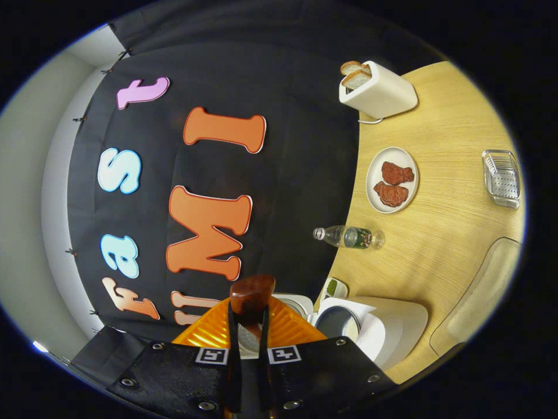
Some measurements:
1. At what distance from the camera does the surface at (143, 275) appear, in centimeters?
59.9
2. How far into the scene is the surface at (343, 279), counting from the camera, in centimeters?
66.9
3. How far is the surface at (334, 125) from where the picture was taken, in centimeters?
66.8
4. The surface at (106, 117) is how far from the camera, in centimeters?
45.0
